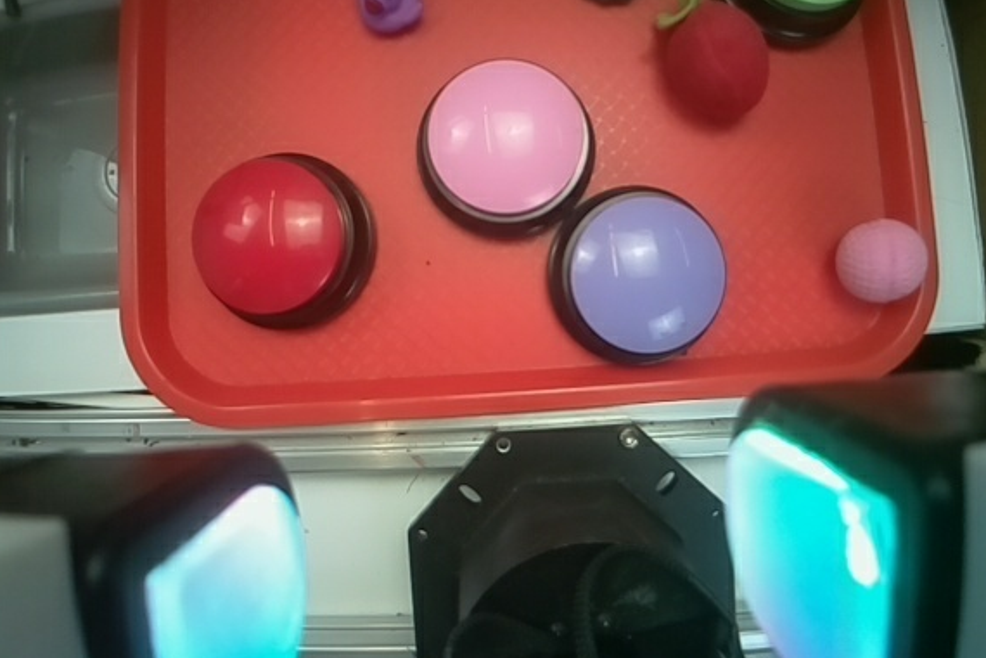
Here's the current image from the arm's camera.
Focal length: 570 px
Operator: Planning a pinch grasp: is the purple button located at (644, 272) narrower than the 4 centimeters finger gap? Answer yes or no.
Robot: No.
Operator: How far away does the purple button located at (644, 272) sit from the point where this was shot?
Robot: About 26.0 centimeters.
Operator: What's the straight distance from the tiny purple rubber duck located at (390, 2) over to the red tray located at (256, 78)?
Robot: About 8.0 centimeters.
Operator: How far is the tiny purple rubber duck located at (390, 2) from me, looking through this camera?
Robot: About 27.9 centimeters.
